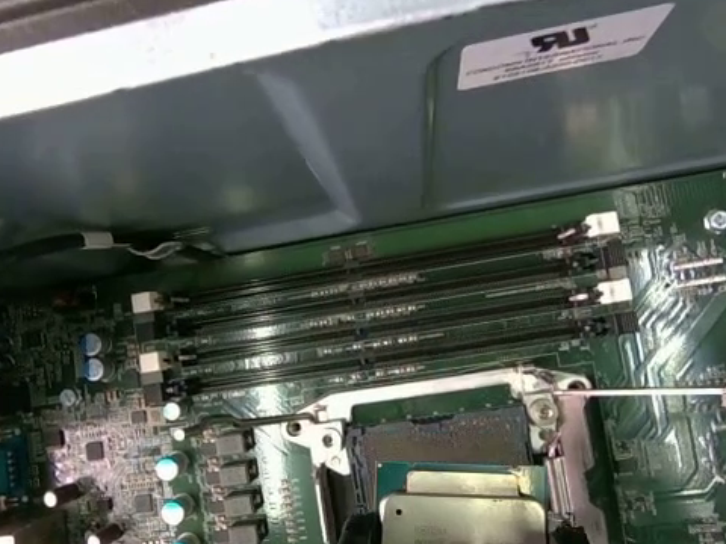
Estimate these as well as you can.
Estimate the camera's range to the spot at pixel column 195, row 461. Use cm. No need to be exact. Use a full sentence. In this image, the depth of the spot at pixel column 195, row 461 is roughly 20cm.
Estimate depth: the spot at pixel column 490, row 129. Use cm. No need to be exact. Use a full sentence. The estimated depth of the spot at pixel column 490, row 129 from the camera is 13cm.
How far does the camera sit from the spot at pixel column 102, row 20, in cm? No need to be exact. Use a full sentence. The camera sees the spot at pixel column 102, row 20 at a depth of 6cm.
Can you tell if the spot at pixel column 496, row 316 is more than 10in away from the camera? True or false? false
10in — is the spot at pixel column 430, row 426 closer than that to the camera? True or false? true
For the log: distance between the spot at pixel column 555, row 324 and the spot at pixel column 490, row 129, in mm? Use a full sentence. The estimated distance from the spot at pixel column 490, row 129 to the spot at pixel column 555, row 324 is 90mm.
